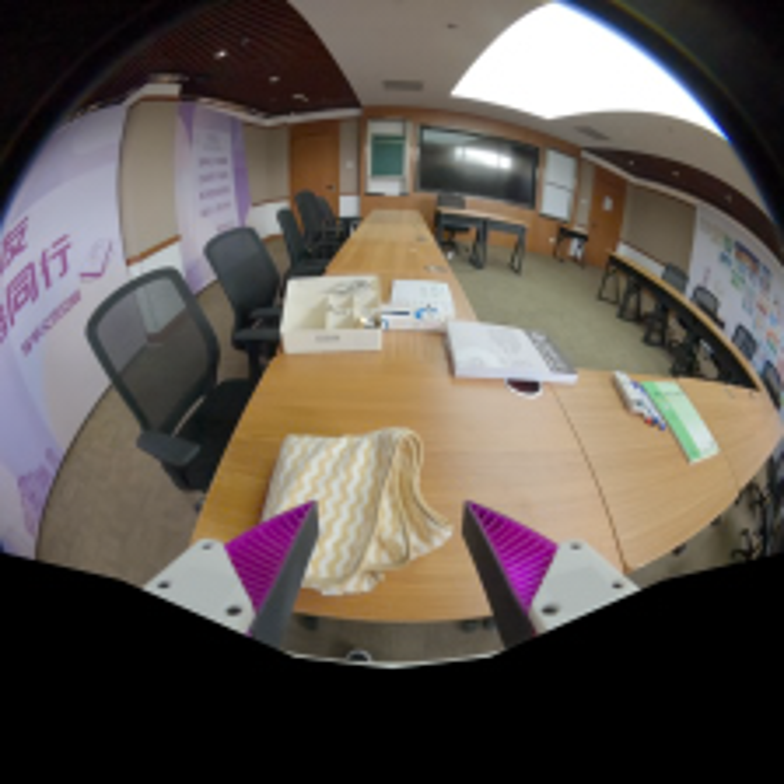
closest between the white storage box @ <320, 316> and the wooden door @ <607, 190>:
white storage box
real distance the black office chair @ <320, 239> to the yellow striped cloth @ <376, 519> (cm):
244.0
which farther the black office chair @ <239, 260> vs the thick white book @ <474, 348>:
black office chair
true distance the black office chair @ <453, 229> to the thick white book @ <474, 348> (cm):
415.3
